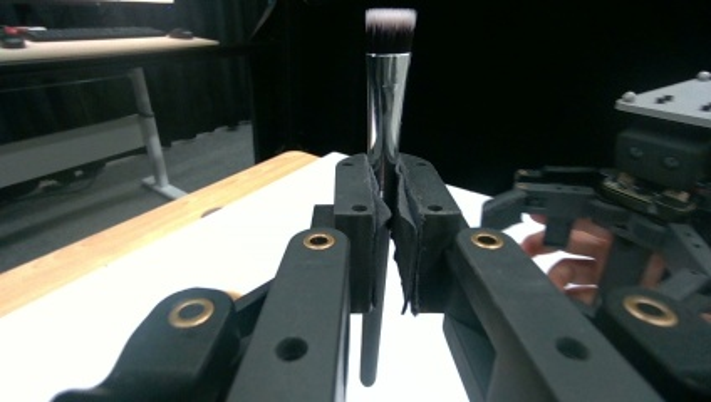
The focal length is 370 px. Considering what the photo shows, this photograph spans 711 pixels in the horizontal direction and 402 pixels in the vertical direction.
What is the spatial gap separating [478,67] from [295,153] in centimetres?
49.0

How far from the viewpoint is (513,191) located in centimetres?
25.3

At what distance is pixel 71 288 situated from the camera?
1.114 ft

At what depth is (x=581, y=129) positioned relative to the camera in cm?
78.0

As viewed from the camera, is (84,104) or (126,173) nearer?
(84,104)

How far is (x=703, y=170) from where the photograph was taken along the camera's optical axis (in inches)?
7.94

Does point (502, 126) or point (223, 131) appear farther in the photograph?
point (223, 131)

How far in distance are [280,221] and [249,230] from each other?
4.1 cm

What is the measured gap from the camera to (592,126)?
0.77 metres

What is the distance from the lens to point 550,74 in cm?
77.4

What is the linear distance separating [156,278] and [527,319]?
380 mm

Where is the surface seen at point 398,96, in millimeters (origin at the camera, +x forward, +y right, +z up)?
(92, 11, 26)

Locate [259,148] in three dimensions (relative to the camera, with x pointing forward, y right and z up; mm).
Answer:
(1497, -397, 219)

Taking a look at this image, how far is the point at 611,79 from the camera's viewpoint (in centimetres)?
71.8

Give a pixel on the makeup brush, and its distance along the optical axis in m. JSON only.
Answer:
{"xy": [386, 92], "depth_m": 0.090}

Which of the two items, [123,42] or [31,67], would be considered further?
[123,42]

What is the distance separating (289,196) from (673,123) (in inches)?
16.46

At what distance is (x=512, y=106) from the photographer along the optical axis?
84.1 centimetres
